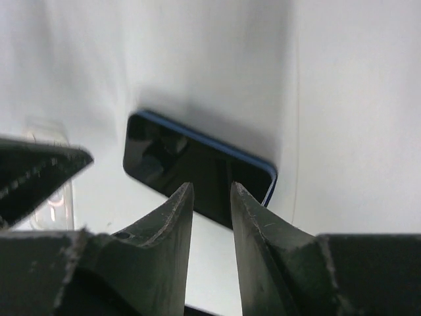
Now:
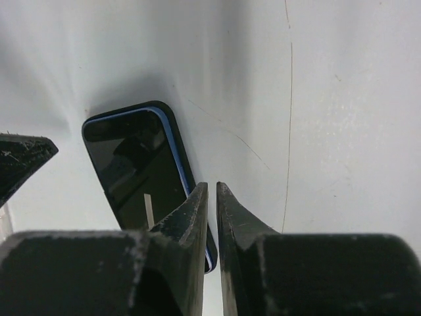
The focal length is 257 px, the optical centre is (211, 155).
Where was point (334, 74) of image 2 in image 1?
[335, 61]
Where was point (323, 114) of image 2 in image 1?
[328, 96]
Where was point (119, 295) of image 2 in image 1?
on the gripper
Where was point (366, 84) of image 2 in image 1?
[364, 68]
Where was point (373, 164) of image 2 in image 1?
[376, 141]
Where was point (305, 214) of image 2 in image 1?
[315, 190]
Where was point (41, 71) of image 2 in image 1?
[107, 71]
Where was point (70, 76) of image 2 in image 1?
[127, 74]
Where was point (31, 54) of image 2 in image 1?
[102, 59]
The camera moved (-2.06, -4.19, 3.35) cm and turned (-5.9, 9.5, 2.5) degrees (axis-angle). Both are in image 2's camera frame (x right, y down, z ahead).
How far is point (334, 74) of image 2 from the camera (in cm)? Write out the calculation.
Same point in image 1: (335, 61)
Lens distortion: small
Corrected for the turn = (335, 61) rotated by (5.9, -9.5, -2.5) degrees = (285, 32)
Disparity in x = 285 - 334 = -49 px
Pixels from centre = 285 - 211 = 74 px
Depth = (focal length * move right - pixels from centre * move ahead) / disparity = (257 * (-2.06) - 74 * 3.35) / (-49) = (-529.42 - 247.9) / (-49) = -777.32 / (-49) = 15.9 cm
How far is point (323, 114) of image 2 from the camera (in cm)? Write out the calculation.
Same point in image 1: (328, 96)
Lens distortion: small
Corrected for the turn = (328, 96) rotated by (5.9, -9.5, -2.5) degrees = (279, 68)
Disparity in y = 68 - 114 = -46 px
Pixels from centre = 68 - 155 = -87 px
Depth = (focal length * move down - pixels from centre * move ahead) / disparity = (257 * (-4.19) - (-87) * 3.35) / (-46) = (-1076.83 - (-291.45)) / (-46) = -785.38 / (-46) = 17.1 cm
